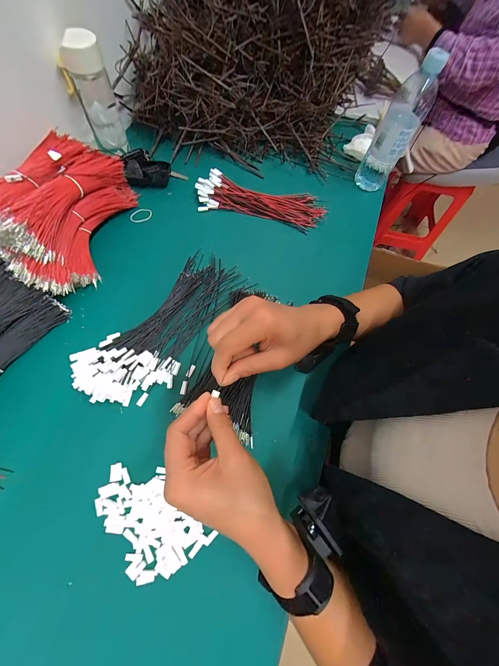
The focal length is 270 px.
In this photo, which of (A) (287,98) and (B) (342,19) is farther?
(B) (342,19)

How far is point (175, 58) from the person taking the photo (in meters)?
0.50

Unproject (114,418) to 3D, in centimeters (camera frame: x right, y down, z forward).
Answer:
(-18.9, 11.9, 38.0)

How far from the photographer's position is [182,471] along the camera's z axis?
20.7 cm

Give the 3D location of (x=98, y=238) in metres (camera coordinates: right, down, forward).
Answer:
(-0.266, -0.166, 0.478)

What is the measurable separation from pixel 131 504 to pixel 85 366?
0.19m

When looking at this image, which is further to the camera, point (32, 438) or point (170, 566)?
point (32, 438)

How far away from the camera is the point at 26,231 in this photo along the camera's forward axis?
375mm

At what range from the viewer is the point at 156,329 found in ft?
1.39

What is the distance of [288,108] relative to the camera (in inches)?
23.53

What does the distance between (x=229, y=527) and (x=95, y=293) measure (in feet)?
1.35

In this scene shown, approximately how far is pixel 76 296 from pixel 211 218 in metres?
0.29

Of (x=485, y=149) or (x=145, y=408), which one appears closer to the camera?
(x=145, y=408)

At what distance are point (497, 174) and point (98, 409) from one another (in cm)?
166.7

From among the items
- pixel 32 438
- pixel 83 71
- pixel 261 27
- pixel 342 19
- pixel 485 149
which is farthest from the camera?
pixel 485 149

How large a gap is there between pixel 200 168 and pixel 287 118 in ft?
0.73

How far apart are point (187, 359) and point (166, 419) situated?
0.300 ft

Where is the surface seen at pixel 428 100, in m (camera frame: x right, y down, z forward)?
(0.322, -0.416, 0.487)

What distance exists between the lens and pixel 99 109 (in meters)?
0.53

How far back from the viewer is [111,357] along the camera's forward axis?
0.39 m

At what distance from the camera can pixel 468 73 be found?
2.731 ft

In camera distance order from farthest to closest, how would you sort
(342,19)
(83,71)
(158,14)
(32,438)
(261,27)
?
(342,19), (261,27), (158,14), (83,71), (32,438)

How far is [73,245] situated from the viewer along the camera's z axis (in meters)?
0.43
